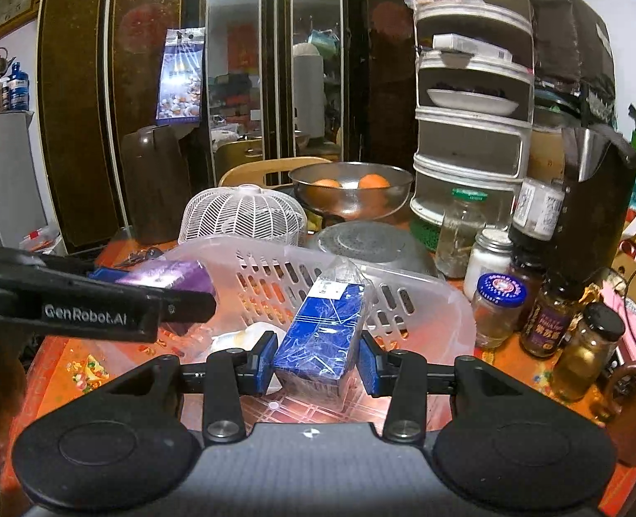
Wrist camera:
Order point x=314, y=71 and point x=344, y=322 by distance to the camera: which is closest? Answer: point x=344, y=322
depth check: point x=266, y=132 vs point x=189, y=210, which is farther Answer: point x=266, y=132
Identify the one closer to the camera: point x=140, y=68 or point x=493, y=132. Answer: point x=493, y=132
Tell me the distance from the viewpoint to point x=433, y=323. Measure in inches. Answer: 9.2
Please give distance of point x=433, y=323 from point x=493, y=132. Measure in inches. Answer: 14.7
